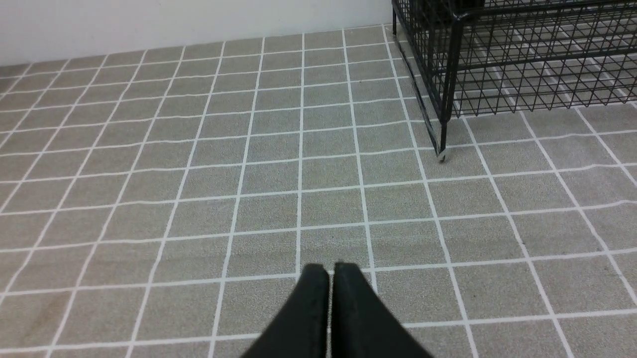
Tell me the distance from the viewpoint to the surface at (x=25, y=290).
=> 295 millimeters
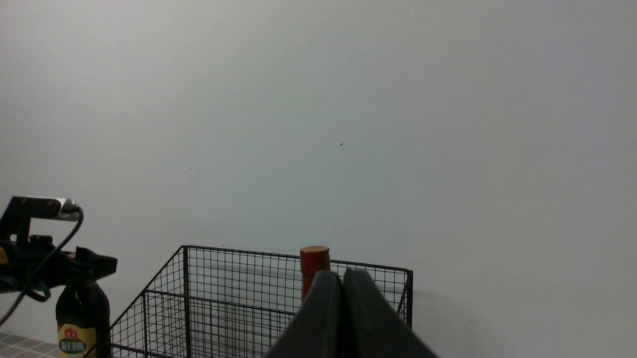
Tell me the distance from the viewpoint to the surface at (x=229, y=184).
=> 701 millimeters
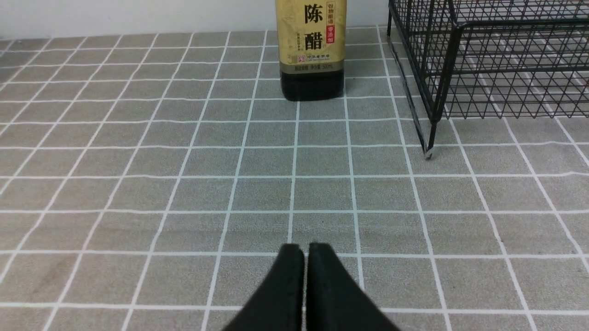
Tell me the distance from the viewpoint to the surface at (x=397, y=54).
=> 487 millimeters
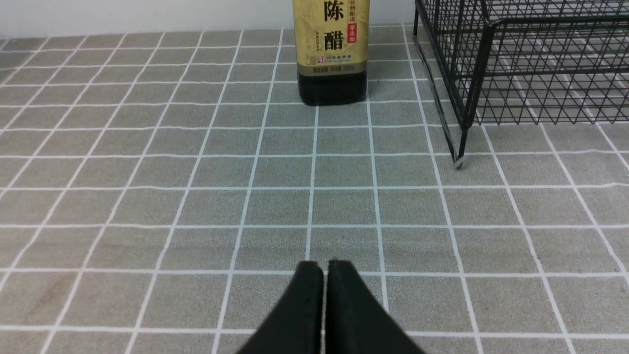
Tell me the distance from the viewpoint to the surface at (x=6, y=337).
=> 256 millimeters
